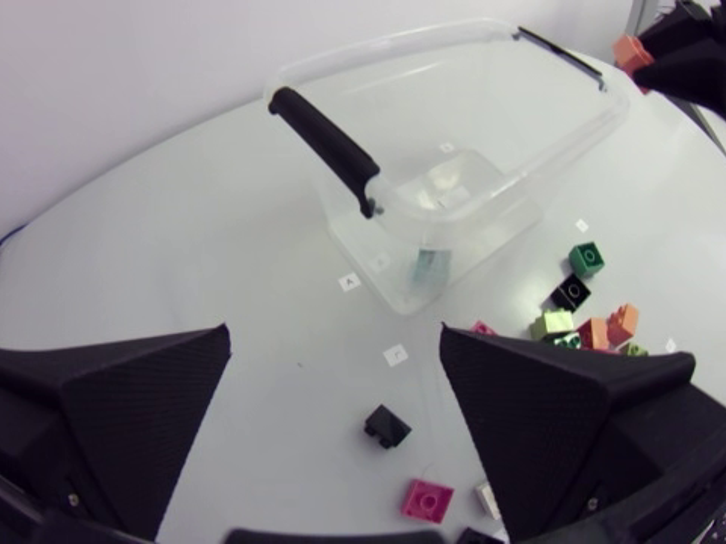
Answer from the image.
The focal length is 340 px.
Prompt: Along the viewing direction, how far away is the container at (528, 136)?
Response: Looks like 13.6 inches.

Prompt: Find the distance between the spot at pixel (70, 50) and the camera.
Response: Looks like 10.3 inches.

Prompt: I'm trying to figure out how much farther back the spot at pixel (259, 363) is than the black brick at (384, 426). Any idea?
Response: I'd say 2.2 inches.

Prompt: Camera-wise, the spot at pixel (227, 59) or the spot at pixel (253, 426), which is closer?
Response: The spot at pixel (253, 426).

